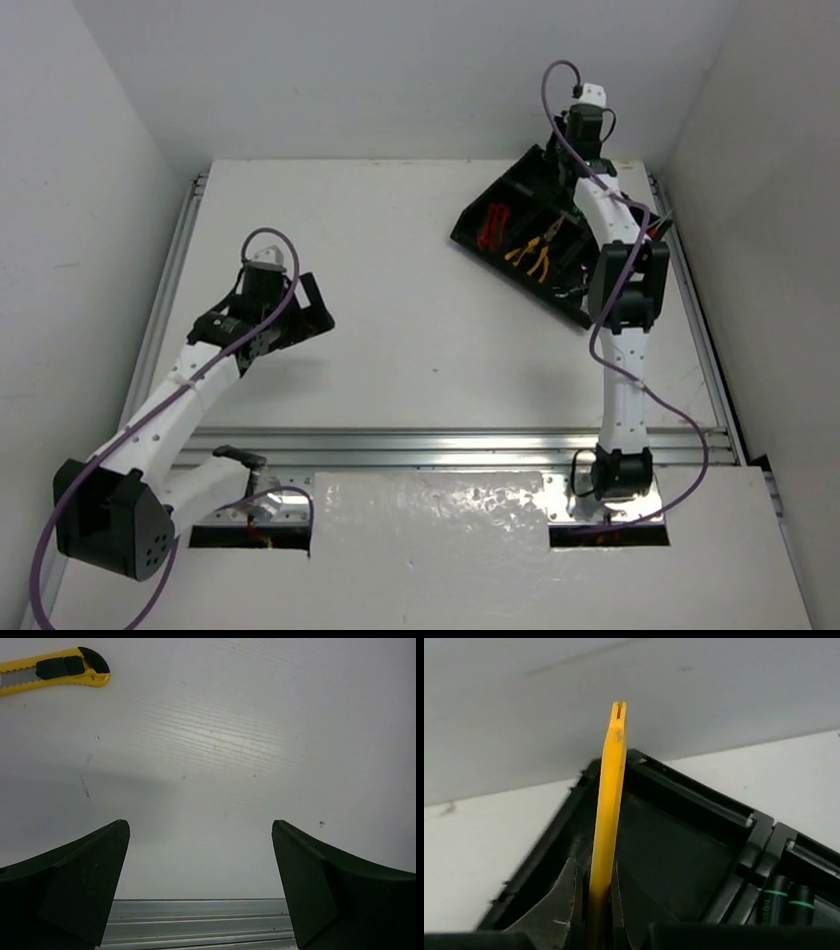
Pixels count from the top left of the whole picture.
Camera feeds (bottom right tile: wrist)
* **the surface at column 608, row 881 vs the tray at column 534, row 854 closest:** The surface at column 608, row 881.
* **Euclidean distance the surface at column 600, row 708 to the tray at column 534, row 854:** 10.7 centimetres.
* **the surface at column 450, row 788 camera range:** 32.0 centimetres.
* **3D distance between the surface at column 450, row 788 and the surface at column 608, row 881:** 26.2 centimetres.
